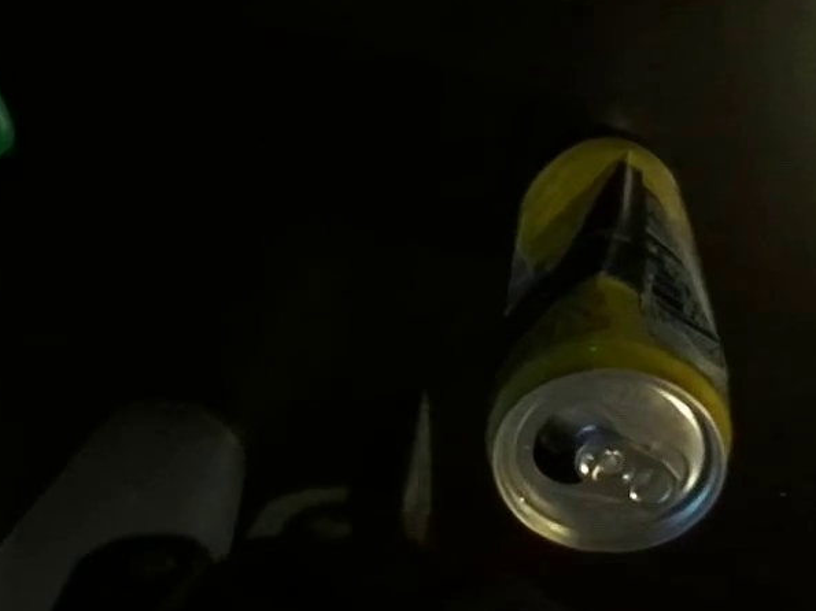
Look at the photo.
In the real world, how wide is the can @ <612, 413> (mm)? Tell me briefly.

The estimated width of the can @ <612, 413> is 54 mm.

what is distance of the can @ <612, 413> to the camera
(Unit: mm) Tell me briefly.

The can @ <612, 413> is at a depth of 228 mm.

